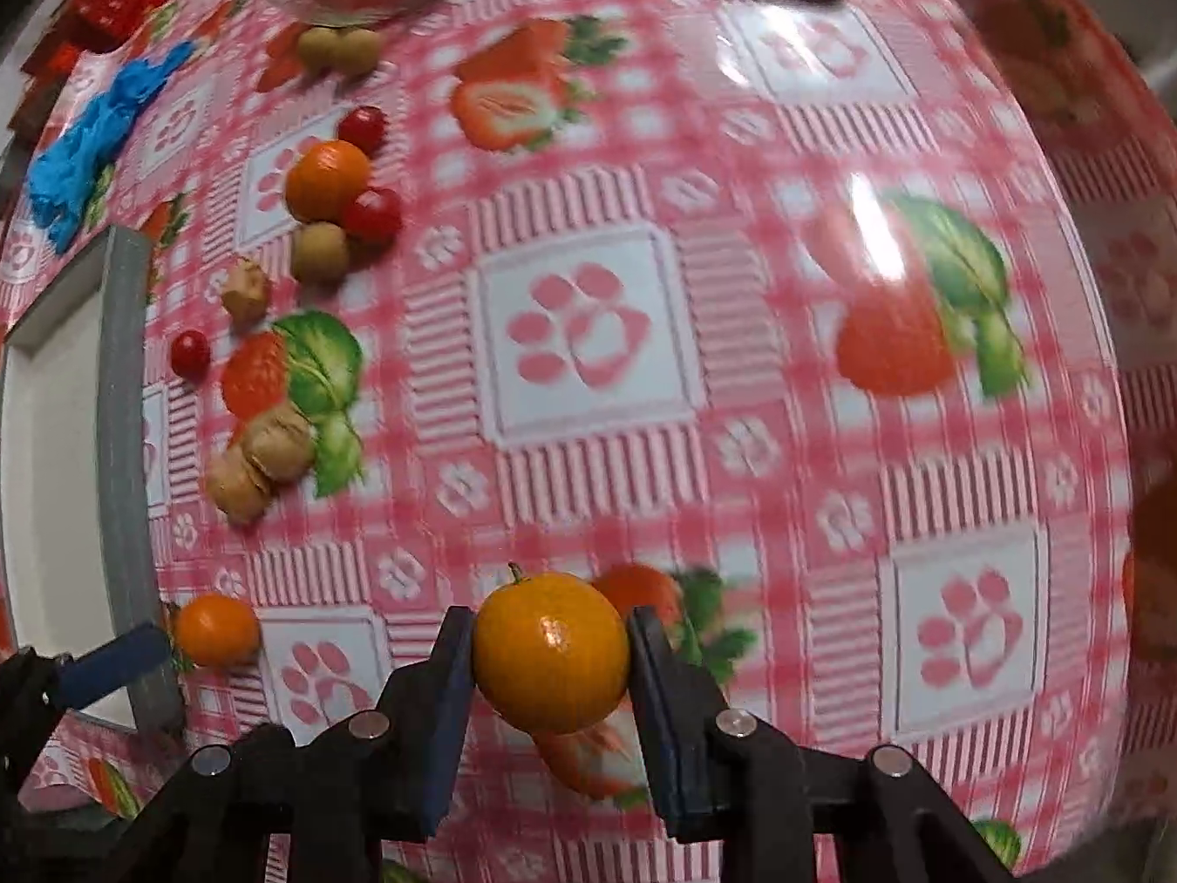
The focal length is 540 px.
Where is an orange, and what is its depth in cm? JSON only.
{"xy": [550, 650], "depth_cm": 9.4}
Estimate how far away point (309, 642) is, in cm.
20.9
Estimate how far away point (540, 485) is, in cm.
18.5
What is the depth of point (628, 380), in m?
0.178
